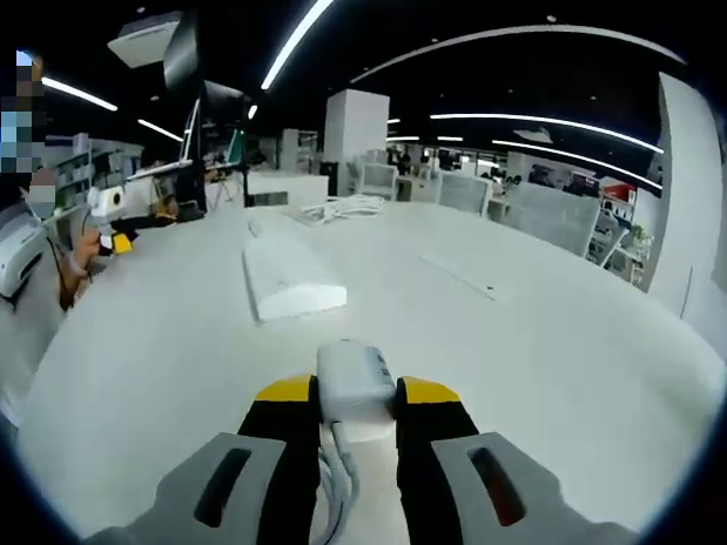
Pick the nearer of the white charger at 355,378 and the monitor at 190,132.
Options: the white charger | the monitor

the white charger

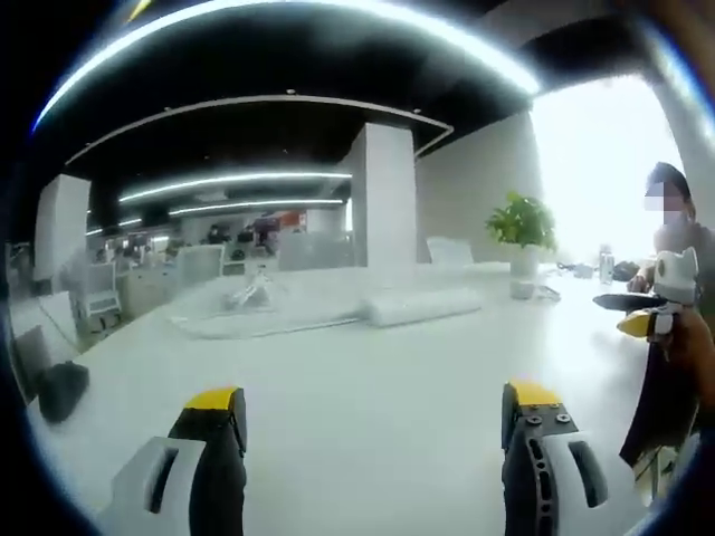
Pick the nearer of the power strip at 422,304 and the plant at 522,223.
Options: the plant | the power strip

the power strip

